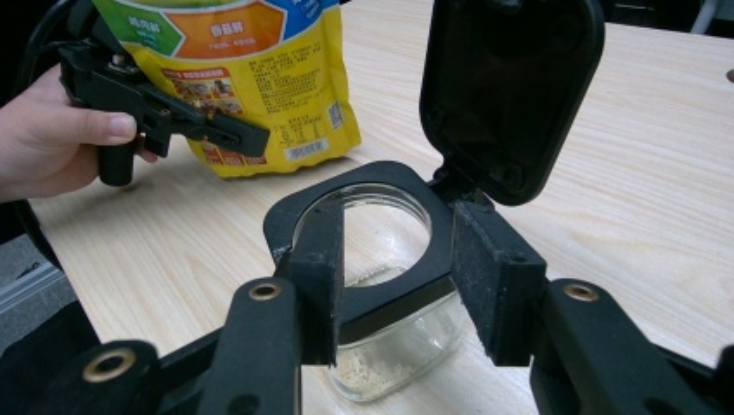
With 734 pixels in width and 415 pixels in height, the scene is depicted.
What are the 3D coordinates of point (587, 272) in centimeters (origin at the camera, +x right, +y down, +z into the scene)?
(13.1, 3.9, 22.1)

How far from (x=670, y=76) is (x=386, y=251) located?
1.114 feet

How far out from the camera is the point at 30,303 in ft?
3.401

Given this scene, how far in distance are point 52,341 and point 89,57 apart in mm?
281

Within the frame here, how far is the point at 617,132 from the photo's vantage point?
31.1 centimetres

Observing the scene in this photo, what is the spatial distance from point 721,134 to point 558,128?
11.23 inches

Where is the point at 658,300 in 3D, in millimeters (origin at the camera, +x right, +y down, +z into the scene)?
(160, 51, 204)

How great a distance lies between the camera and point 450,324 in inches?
7.96

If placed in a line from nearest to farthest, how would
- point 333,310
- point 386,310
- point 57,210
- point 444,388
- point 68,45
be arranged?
point 333,310, point 386,310, point 444,388, point 68,45, point 57,210

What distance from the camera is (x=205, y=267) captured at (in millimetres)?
258

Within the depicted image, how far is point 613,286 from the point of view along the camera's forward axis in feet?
0.699

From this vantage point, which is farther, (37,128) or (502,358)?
(37,128)

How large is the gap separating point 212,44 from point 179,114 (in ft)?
0.180

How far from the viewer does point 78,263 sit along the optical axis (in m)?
0.274

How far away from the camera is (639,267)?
21.9 cm

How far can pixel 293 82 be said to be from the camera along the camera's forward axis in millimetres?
252

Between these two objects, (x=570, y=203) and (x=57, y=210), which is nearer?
(x=570, y=203)

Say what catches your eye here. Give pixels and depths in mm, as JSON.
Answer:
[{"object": "jar", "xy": [390, 367], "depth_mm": 190}, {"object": "bag", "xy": [251, 78], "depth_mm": 245}]
